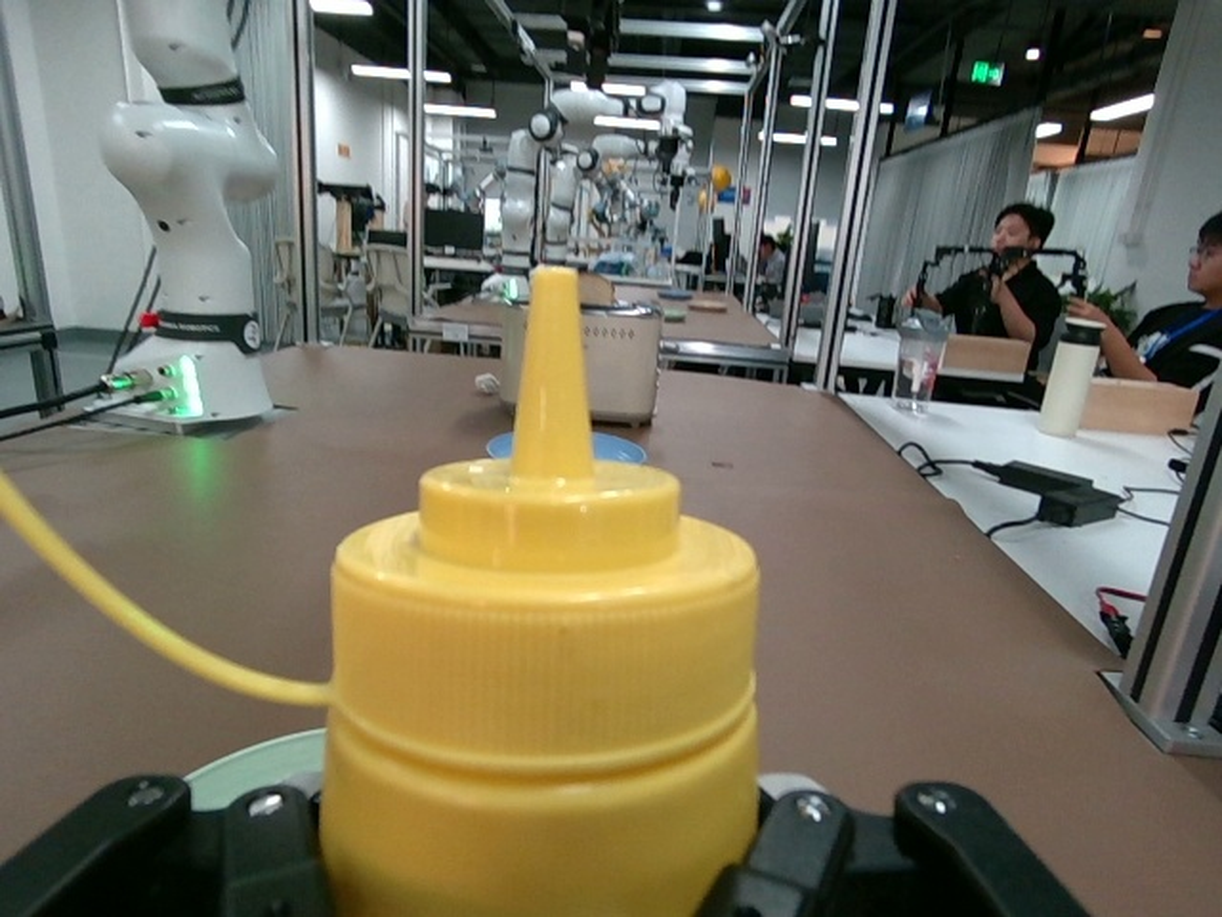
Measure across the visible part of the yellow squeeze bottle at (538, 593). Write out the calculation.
Actual span ≈ 5.0 cm
Opposite edges: (333, 593), (757, 593)
Span in pixels = 757 − 333 = 424 px
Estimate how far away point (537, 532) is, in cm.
8.4
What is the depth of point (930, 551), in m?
0.77
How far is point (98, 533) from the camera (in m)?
0.65
